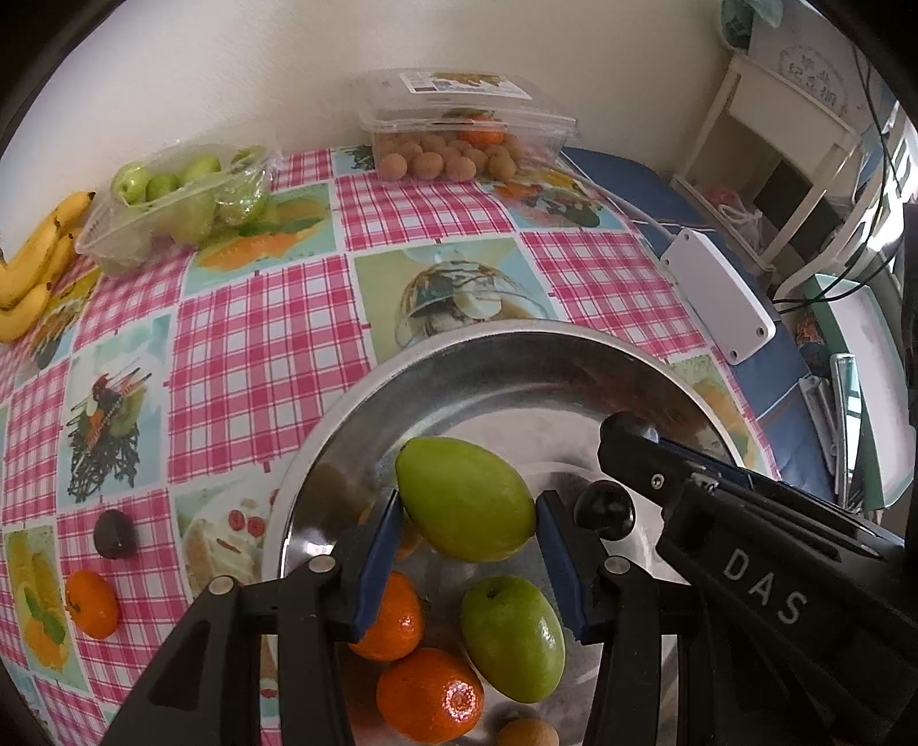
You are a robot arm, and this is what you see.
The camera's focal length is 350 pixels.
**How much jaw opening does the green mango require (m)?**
0.036 m

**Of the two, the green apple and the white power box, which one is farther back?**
the white power box

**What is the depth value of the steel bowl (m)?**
0.161 m

